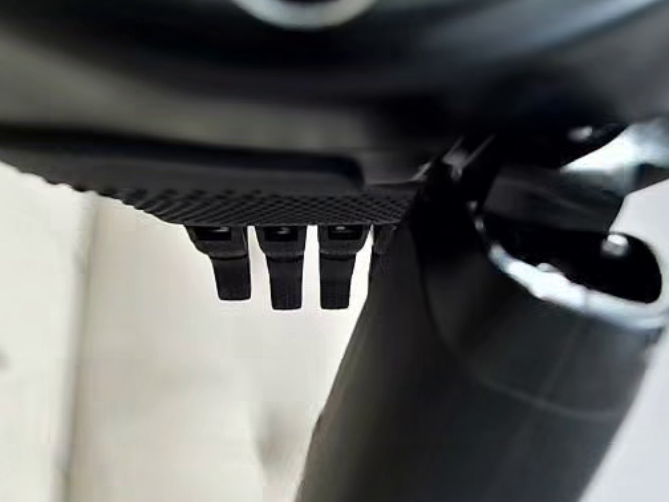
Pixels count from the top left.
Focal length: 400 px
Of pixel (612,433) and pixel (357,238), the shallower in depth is pixel (612,433).
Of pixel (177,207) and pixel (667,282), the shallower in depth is pixel (667,282).
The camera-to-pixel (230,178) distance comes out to 0.07 m.
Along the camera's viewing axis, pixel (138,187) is 0.07 m out.
